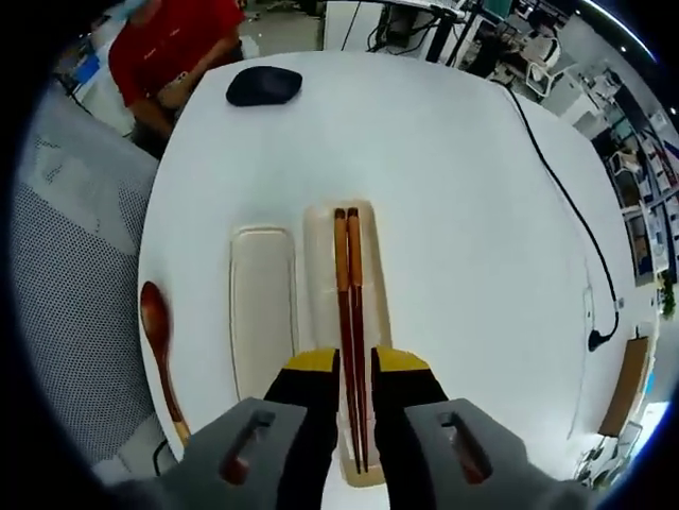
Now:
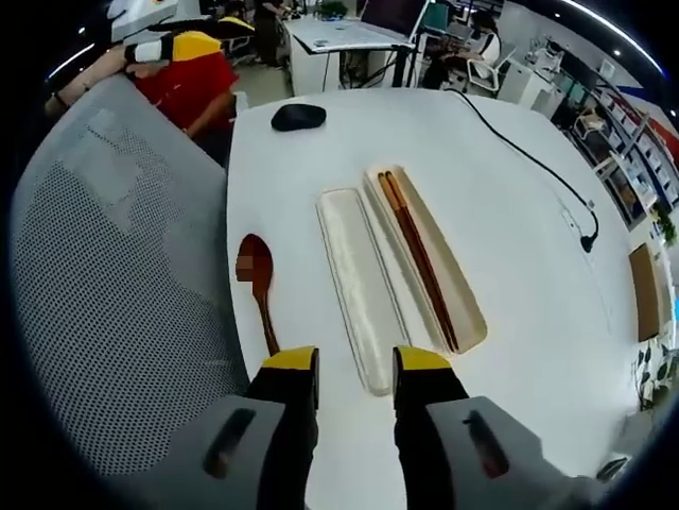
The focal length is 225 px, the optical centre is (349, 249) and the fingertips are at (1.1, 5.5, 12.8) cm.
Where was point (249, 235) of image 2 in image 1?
[148, 283]
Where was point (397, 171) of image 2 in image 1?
[366, 213]
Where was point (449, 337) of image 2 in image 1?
[359, 457]
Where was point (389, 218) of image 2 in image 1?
[328, 297]
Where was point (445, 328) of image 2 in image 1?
[357, 447]
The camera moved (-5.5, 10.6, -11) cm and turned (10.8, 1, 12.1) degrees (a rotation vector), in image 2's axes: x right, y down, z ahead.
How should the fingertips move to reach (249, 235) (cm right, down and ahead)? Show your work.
Same point in image 1: (148, 283)
Lens distortion: too large to triangulate
Depth by eye ≈ 23.2 cm
Right of the camera ≈ -11.0 cm
Down from the camera ≈ -1.6 cm
From the fingertips = (right, down, depth) - fingertips = (-11.0, -1.6, 23.2) - (1.1, 5.5, 12.8) = (-12.1, -7.1, 10.4) cm
Between the fingers? no
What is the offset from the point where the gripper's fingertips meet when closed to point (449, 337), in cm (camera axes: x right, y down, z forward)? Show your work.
Same point in image 1: (359, 457)
Lens distortion: too large to triangulate
Depth by eye ≈ 19.9 cm
Right of the camera ≈ 10.1 cm
Down from the camera ≈ 8.8 cm
From the fingertips = (right, down, depth) - fingertips = (10.1, 8.8, 19.9) - (1.1, 5.5, 12.8) = (9.0, 3.3, 7.1) cm
Between the fingers? no
